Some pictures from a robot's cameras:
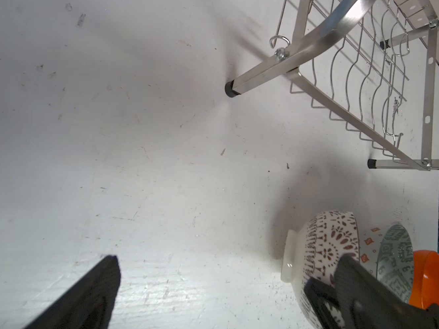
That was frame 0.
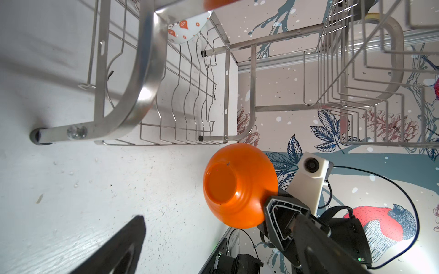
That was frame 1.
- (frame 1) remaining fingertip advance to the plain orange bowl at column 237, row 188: 7.0 cm.
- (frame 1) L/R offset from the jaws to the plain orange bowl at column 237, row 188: 2.3 cm to the right.
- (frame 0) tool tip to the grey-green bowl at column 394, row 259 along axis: 17.1 cm.
